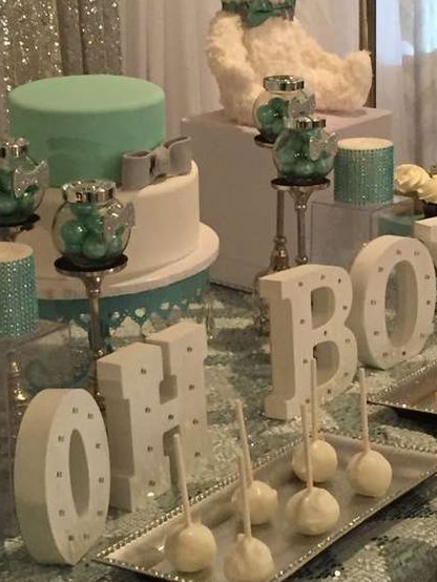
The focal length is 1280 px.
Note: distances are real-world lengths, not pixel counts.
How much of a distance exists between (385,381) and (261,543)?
397 mm

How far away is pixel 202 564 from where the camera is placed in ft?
2.92

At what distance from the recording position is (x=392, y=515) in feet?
3.27

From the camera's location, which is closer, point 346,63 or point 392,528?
point 392,528

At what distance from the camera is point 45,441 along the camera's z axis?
0.90 metres

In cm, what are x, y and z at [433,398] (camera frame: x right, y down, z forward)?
(20, 10, 118)

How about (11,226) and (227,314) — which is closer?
(11,226)

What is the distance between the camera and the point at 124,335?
1172 mm

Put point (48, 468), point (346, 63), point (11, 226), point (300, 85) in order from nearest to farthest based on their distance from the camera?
point (48, 468) < point (11, 226) < point (300, 85) < point (346, 63)

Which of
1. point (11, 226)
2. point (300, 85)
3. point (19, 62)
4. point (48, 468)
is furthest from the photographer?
point (19, 62)

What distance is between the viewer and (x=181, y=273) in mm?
1200

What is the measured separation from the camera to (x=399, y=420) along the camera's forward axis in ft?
3.83

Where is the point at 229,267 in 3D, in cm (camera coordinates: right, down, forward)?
(1, -3, 151)

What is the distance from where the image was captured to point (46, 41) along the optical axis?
189cm

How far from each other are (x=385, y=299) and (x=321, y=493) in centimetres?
37

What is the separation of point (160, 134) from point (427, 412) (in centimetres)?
36

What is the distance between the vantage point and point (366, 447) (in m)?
1.01

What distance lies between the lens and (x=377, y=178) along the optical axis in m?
1.32

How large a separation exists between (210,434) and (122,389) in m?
0.18

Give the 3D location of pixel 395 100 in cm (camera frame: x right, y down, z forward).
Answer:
(39, -42, 278)

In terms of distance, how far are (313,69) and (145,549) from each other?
0.80 m

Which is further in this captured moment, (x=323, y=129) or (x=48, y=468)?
(x=323, y=129)

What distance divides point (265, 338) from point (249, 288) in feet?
0.50
